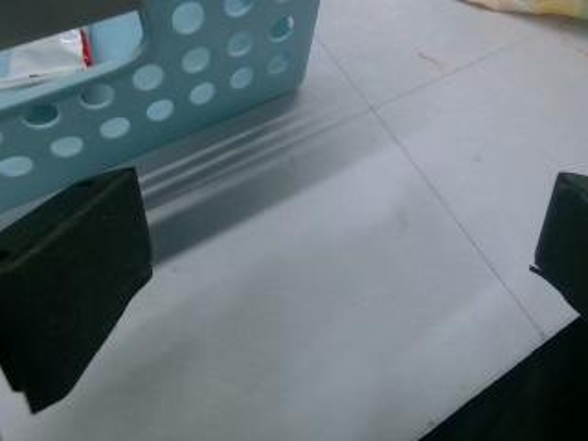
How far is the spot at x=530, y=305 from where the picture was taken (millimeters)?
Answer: About 136 mm.
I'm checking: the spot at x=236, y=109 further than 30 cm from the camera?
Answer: No.
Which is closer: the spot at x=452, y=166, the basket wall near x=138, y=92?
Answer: The basket wall near x=138, y=92.
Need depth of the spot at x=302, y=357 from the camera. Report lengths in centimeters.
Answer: About 12.6 cm.
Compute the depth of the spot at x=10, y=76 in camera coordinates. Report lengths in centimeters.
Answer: About 14.4 cm.
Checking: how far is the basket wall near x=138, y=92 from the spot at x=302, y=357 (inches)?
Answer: About 3.7 in.
